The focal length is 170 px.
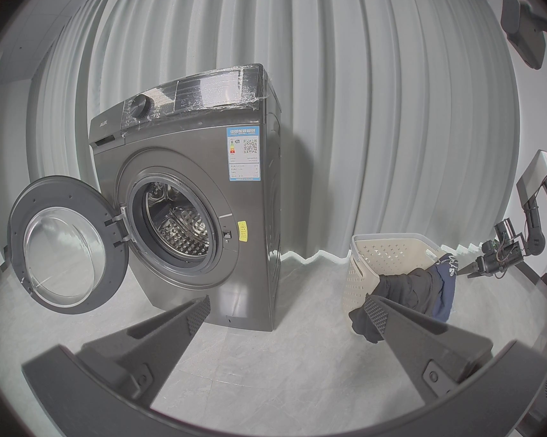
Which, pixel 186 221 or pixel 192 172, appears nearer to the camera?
pixel 192 172

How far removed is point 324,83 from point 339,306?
3.562 ft

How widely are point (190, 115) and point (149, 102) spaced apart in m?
0.131

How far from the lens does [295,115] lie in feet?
2.490

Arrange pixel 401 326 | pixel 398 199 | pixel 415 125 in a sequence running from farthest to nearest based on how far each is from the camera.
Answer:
pixel 398 199
pixel 415 125
pixel 401 326

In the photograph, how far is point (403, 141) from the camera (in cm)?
70.9

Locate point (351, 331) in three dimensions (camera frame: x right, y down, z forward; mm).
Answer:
(322, 482, 571)

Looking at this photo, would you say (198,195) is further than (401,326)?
Yes

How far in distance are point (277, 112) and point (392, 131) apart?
0.632 meters

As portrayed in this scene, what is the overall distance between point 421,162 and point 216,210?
1.108 m

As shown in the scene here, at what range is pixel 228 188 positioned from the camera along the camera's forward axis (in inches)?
14.01

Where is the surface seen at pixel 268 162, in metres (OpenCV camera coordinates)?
(-0.011, -0.128, 0.364)

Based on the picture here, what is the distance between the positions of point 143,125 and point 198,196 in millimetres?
232

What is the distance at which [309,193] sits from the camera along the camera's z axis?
863mm

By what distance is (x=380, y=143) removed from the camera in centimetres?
72.5

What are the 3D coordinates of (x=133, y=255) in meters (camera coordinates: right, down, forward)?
(-0.536, 0.144, 0.517)

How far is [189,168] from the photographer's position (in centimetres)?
35.4

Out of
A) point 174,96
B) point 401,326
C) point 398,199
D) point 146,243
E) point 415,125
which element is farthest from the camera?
point 398,199

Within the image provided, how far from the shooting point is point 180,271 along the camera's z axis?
50.4 cm

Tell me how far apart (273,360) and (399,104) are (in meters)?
1.308

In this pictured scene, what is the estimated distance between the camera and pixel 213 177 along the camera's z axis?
349 mm

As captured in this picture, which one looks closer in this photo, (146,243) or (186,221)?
(146,243)

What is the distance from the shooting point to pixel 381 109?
650mm
